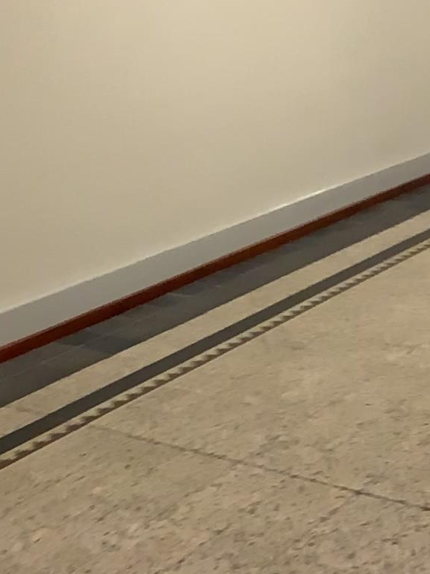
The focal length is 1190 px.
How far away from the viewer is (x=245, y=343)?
15.7ft

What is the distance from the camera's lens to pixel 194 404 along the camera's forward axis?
417 cm

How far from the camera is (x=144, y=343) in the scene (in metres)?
4.83

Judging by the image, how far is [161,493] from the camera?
11.6 ft

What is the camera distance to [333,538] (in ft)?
10.5

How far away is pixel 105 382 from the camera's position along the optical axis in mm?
4421

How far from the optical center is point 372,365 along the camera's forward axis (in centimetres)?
444
